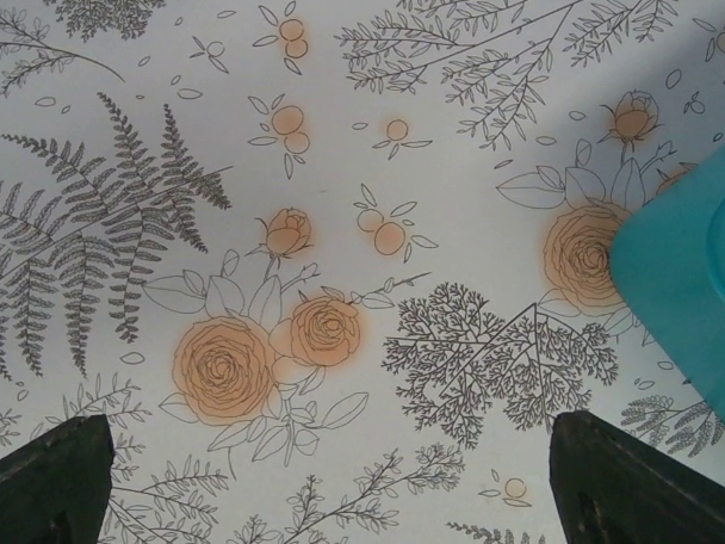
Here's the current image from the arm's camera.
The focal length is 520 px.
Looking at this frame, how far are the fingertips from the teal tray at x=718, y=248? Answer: roughly 11.8 cm
